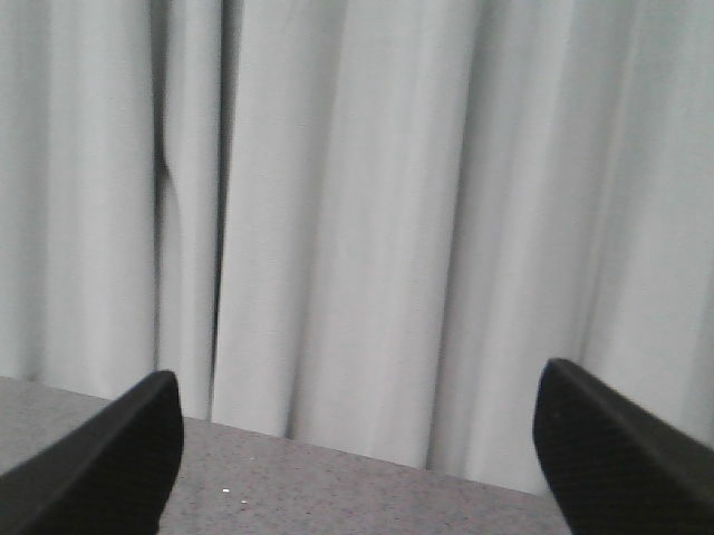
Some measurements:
> Tell me the distance between the camera and the spot at pixel (x=229, y=67). Use centimeters. Answer in JSON.
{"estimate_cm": 59.2}
> Which one is less deep in the scene, the spot at pixel (x=578, y=399) or the spot at pixel (x=169, y=297)? Answer in JSON.
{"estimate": "spot at pixel (x=578, y=399)"}
> I want to know how far the spot at pixel (x=623, y=80) is from the camera. Use centimeters. Answer in JSON.
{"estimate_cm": 53.7}
> How much distance separates the camera from the spot at pixel (x=669, y=480)? Use centimeters. Answer in JSON.
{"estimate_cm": 7.2}
